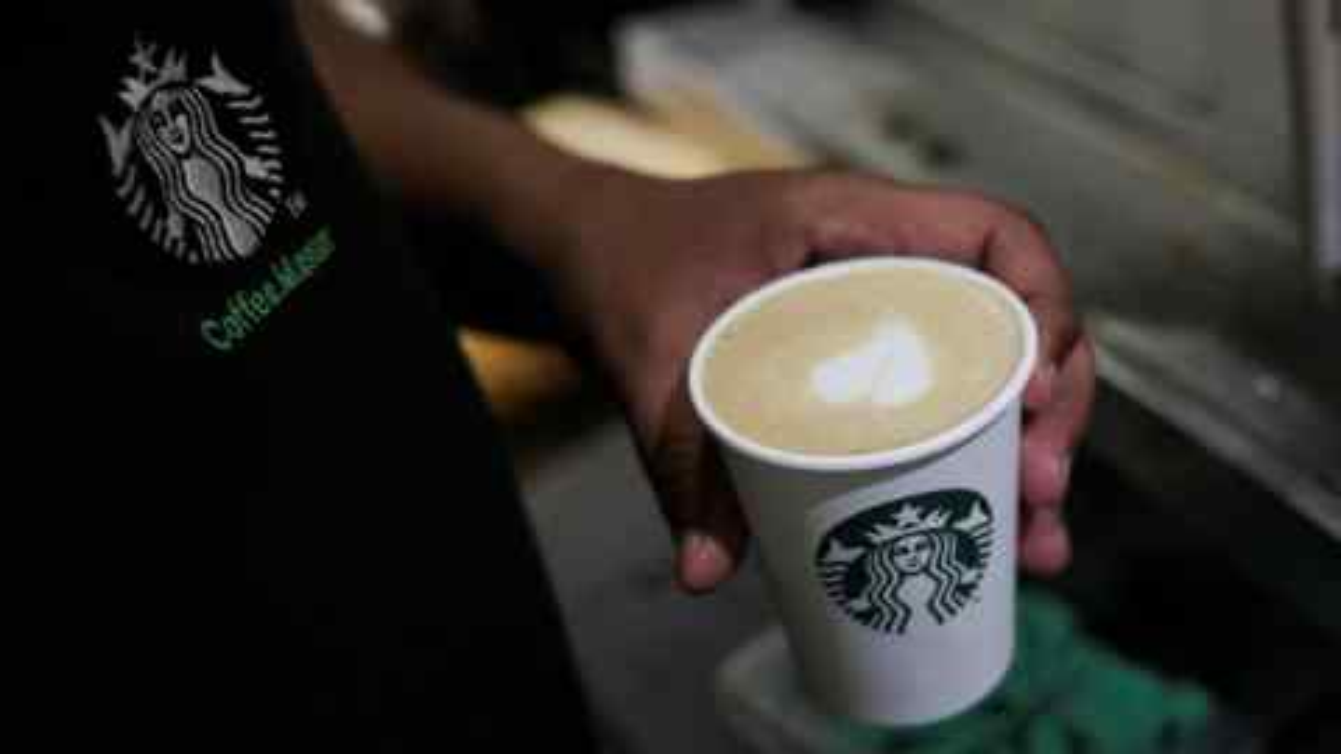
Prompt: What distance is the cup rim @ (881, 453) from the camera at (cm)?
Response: around 46.8cm

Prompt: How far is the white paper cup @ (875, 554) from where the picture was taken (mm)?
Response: around 495mm

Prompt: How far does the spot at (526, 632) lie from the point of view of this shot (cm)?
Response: around 60.3cm

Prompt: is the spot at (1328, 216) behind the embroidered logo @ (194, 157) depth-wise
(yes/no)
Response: yes

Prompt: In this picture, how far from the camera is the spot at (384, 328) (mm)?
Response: around 549mm

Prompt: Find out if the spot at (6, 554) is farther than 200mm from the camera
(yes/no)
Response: yes

